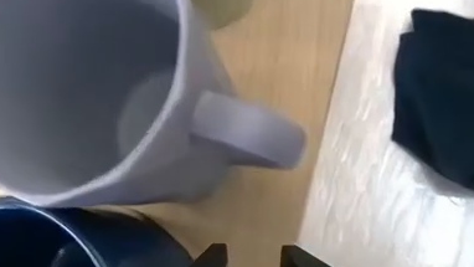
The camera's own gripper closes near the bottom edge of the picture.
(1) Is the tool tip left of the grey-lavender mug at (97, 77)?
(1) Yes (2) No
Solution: (2)
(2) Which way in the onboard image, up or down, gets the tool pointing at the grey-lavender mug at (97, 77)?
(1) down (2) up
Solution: (2)
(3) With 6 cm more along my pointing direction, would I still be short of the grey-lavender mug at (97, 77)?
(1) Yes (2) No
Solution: (1)
